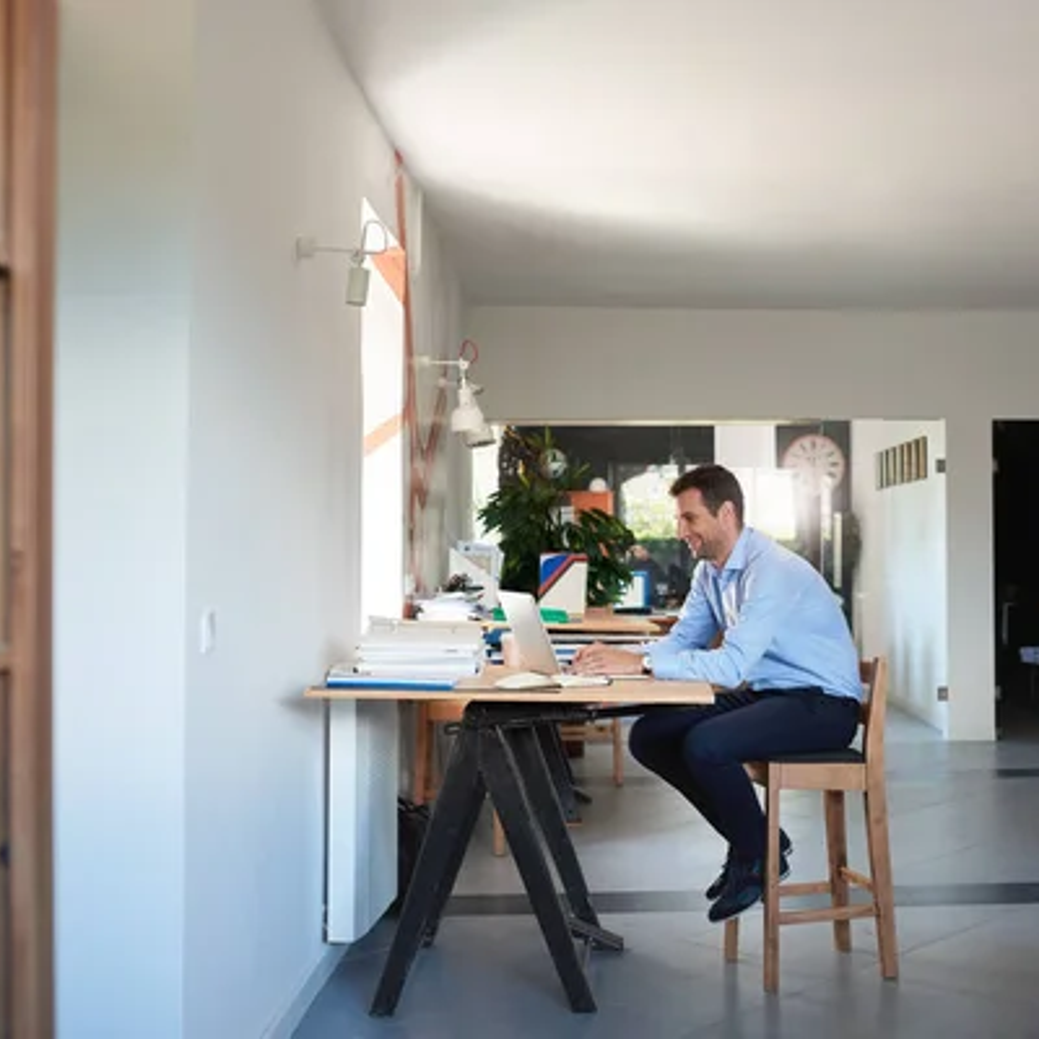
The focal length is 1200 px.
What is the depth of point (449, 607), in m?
4.621
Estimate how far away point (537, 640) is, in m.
3.285
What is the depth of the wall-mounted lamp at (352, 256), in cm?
326.0
